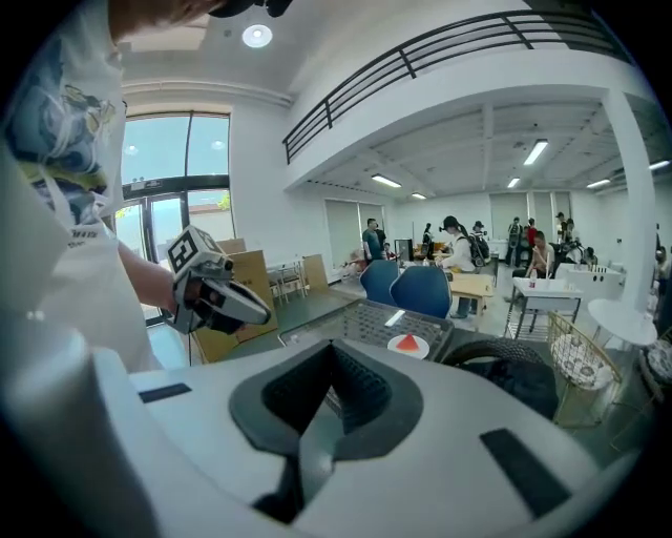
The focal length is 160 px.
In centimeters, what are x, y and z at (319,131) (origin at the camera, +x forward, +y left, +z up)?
(251.1, 28.8, 253.9)

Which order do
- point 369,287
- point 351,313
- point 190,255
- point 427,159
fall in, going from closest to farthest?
point 190,255 → point 351,313 → point 369,287 → point 427,159

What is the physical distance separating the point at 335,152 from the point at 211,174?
268.5 centimetres

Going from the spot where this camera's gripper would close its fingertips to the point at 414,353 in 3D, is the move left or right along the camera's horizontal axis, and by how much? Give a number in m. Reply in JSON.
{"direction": "right", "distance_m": 0.293}

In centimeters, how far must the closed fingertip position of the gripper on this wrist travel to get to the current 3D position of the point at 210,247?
23.5

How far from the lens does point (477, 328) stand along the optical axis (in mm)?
1671

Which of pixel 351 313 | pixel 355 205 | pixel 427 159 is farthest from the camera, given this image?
pixel 355 205

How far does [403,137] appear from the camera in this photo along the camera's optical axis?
2.068 metres

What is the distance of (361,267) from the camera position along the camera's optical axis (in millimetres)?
5049

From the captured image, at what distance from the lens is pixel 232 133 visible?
2.596 metres

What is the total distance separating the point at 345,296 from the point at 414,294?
228.6 cm

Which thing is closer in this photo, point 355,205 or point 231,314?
point 231,314

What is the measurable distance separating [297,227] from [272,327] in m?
2.636

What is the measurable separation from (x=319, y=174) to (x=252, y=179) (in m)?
1.595

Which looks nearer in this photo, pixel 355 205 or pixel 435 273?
pixel 435 273

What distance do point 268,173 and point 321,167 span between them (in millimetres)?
1476

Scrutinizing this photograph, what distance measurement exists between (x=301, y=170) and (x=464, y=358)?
356.8cm

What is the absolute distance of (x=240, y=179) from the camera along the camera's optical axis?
2.919 meters

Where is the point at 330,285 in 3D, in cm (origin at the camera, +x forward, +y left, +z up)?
(469.2, 13.6, -63.0)

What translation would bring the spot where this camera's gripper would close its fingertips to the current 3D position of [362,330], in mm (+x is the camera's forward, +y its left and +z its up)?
(636, -145, -275)

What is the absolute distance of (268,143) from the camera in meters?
3.148

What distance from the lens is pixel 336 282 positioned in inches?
190.39

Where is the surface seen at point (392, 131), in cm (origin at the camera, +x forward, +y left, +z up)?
(164.8, -75.1, 173.3)

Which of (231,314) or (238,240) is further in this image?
(238,240)

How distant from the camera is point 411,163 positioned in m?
3.059

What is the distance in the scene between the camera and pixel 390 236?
255.04 inches

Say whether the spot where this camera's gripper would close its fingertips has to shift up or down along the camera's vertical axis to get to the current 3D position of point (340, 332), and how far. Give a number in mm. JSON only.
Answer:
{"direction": "down", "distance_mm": 287}
